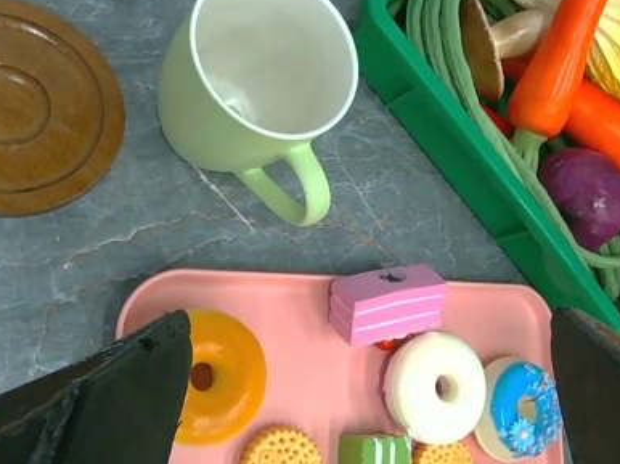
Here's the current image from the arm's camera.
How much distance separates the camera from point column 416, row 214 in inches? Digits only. 16.9
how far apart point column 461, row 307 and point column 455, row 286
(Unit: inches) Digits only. 0.7
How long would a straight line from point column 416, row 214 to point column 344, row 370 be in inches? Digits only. 4.7
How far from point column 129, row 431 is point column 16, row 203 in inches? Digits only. 9.2
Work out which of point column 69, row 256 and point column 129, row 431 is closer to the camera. point column 129, row 431
